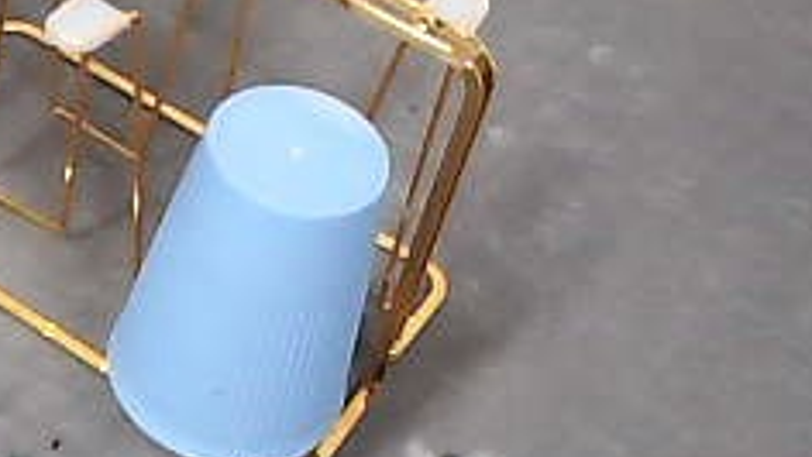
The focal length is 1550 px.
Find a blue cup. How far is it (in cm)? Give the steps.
Position in the image: (235, 338)
Edge pixels: (160, 232), (361, 324)
Span in pixels = √((361 - 160)² + (324 - 232)²) = 221 px
True span ≈ 6.7 cm
Depth = focal length · true span / span in pixels = 1550 · 6.7 / 221 = 47.0 cm
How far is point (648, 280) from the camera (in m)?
0.644
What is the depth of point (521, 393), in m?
0.595
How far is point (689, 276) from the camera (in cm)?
64.9
